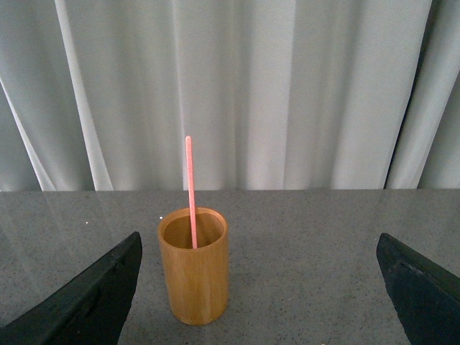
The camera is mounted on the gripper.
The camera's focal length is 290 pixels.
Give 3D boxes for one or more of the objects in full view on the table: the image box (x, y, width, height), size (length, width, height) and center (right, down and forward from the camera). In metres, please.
- brown wooden cup: [158, 207, 71, 118], [0.079, 0.079, 0.131], [-0.043, 0.124, 0.369] m

